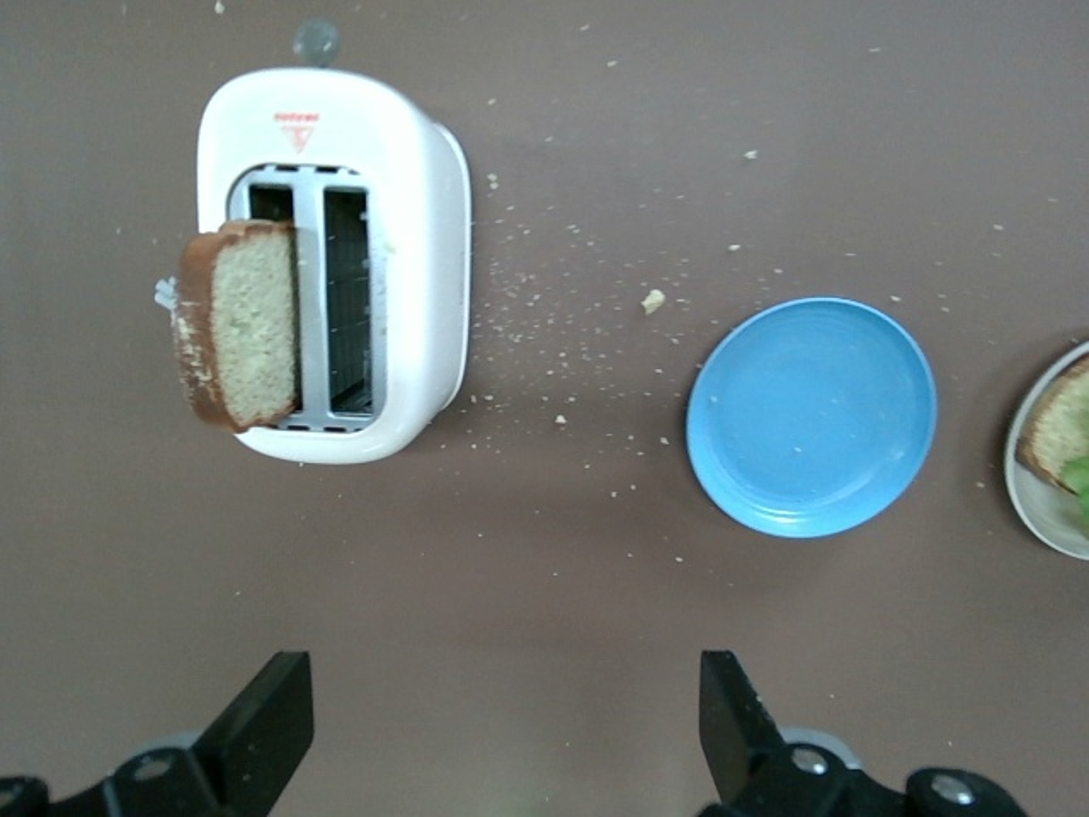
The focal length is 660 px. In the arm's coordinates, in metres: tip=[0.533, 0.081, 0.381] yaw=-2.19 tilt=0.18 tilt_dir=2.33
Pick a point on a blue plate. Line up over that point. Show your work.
Blue plate: at (814, 400)
Spot straight below the gripper: (553, 366)
Gap right in the image ≈ 0.212 m
Gap up in the image ≈ -0.031 m
Image right, in the arm's axes = (cos(yaw), sin(yaw)) = (cos(-2.19), sin(-2.19)) = (-0.580, -0.814)
Image up, in the arm's axes = (-sin(yaw), cos(yaw)) = (0.814, -0.580)
Move = gap right * image right + gap up * image up = 0.212 * (-0.580, -0.814) + (-0.031) * (0.814, -0.580) = (-0.148, -0.155) m
Goal = tip + move = (0.533, 0.081) + (-0.148, -0.155) = (0.385, -0.074) m
Distance to move = sqrt((-0.148)^2 + (-0.155)^2) = 0.214 m
Already lined up (within 0.02 m)? 0.214 >= 0.02, so no
